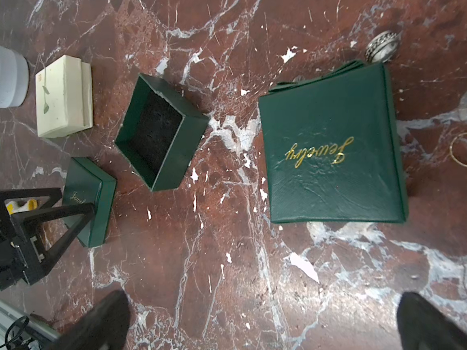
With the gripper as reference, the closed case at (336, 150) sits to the right.
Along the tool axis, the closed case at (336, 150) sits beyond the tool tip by 0.085 meters.
